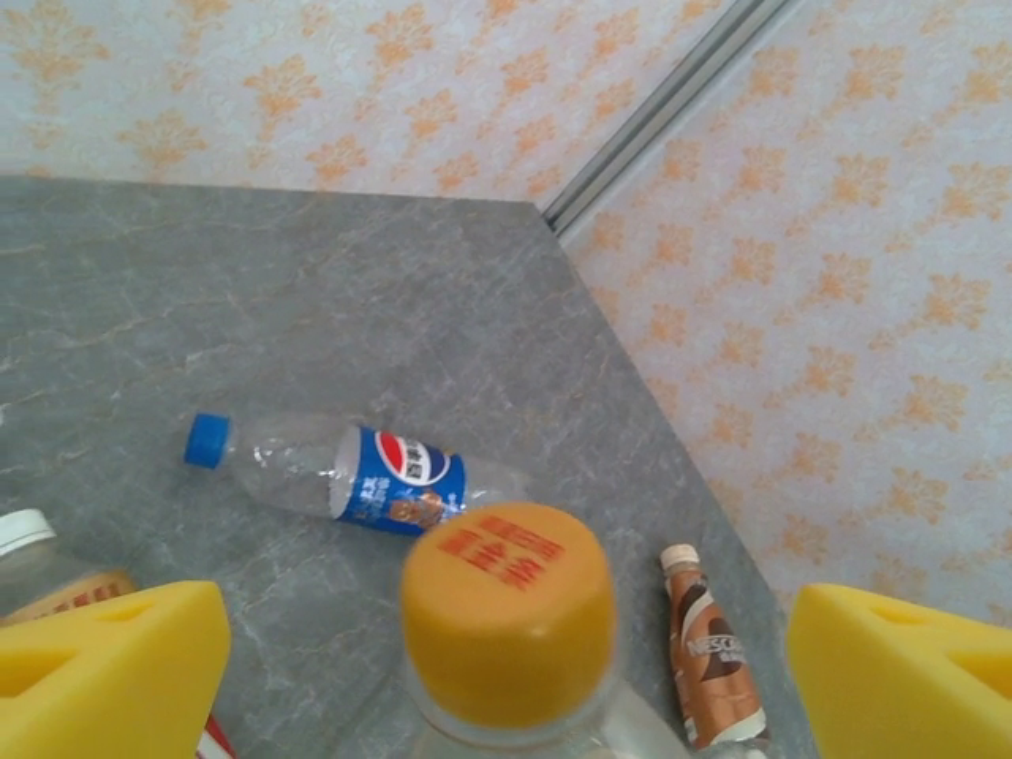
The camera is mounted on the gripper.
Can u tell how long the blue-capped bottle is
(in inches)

7.9

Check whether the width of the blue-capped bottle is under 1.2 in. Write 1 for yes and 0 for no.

0

